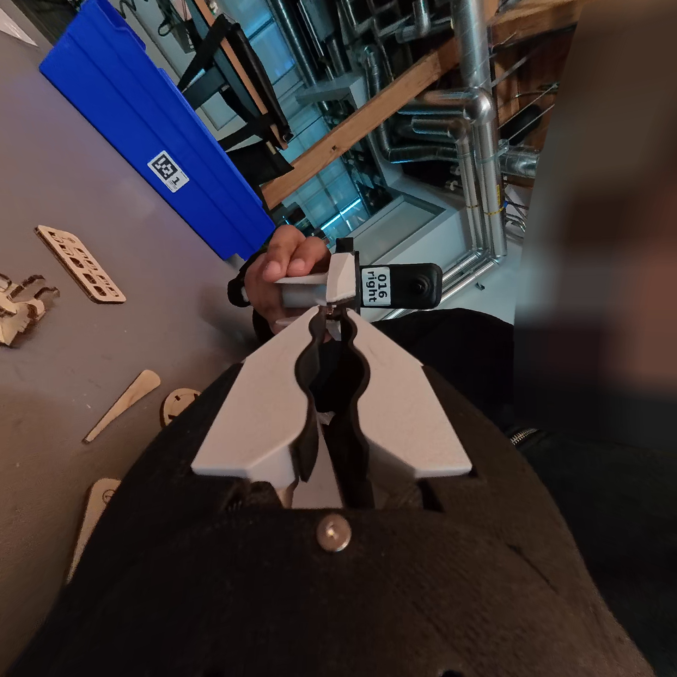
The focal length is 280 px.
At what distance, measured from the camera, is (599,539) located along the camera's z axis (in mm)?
217

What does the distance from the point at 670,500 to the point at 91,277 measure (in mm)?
440

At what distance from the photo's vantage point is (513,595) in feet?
0.14

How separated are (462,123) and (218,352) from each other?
2.99 m

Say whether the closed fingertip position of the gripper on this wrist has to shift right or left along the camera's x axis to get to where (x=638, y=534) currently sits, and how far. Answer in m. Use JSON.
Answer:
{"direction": "right", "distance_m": 0.224}

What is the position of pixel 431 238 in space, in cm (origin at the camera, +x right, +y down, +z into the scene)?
(104.7, -113.1, 320.1)

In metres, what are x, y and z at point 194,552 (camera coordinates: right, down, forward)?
(-0.024, 0.036, 0.047)

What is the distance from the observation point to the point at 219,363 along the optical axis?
0.817ft

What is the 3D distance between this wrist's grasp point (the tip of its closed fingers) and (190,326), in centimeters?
15.7

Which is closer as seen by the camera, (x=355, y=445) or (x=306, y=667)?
(x=306, y=667)

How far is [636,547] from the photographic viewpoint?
0.684 ft

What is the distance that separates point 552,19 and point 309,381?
3127 millimetres

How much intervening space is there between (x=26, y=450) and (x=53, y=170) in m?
0.23

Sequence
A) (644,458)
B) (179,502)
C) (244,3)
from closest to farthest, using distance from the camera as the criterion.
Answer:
(179,502), (644,458), (244,3)

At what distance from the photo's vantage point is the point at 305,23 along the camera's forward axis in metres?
3.99

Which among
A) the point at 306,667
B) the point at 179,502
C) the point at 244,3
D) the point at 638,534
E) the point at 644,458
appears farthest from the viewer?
the point at 244,3

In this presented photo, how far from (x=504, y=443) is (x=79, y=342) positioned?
187 millimetres

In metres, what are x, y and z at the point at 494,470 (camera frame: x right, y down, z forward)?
(0.035, 0.030, 0.064)

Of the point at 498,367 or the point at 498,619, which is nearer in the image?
the point at 498,619

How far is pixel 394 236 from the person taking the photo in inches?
144.16

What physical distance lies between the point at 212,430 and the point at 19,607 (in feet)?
0.24

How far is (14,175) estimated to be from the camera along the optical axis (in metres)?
0.17

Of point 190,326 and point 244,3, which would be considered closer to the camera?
point 190,326

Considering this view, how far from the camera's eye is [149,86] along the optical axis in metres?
0.32

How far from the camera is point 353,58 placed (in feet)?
11.88

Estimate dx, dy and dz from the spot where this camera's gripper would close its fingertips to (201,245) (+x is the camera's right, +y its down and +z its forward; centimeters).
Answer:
(-19.8, -12.0, 25.7)

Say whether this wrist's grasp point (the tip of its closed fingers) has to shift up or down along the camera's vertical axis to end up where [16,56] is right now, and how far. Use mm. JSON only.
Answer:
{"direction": "up", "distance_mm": 260}
